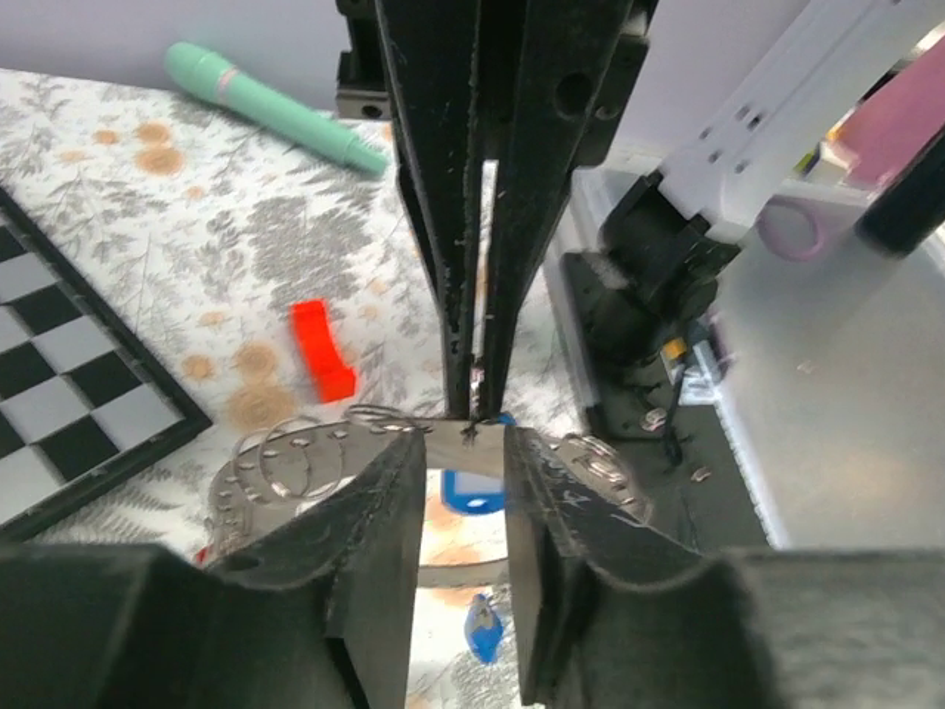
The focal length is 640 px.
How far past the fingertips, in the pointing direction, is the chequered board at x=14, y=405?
0.137m
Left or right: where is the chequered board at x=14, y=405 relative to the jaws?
Left
